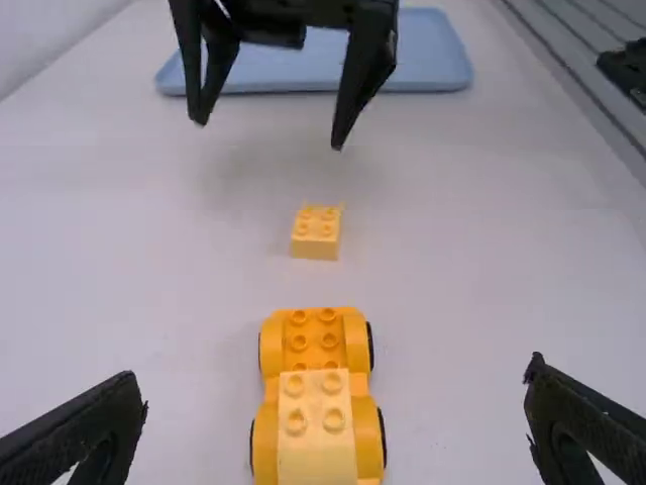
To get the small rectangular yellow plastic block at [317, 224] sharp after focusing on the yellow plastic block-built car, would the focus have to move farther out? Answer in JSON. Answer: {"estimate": "yes"}
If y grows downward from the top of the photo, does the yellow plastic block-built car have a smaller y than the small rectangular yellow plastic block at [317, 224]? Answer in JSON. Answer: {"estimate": "no"}
